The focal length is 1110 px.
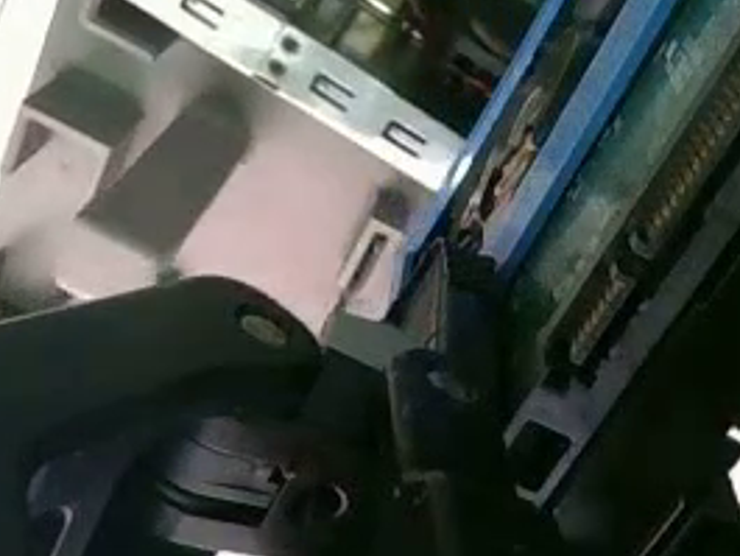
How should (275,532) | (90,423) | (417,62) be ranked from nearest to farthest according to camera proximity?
(90,423), (275,532), (417,62)

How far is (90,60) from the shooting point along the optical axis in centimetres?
48.2

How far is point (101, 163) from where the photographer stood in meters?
0.462

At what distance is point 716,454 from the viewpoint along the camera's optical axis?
4.88 inches

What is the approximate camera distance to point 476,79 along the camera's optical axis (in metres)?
0.311

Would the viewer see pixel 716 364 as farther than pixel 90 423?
Yes

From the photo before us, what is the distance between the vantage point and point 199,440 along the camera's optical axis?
10.8 centimetres

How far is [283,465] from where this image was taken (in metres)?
0.114

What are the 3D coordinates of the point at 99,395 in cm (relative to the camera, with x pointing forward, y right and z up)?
(9.4, -2.2, -1.0)

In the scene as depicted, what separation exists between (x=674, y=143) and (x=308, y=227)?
38.7 centimetres

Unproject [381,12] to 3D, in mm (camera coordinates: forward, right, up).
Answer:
(355, 4, 80)

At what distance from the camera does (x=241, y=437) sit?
111 mm

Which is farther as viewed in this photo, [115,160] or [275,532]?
[115,160]

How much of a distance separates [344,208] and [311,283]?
0.131 ft

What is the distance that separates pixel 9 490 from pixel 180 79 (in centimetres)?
41.5

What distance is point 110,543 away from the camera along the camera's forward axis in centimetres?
10.2

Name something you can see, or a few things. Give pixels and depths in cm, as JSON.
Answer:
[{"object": "disk", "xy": [702, 155], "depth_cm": 11.6}]

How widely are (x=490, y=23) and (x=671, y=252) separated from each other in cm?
25.1
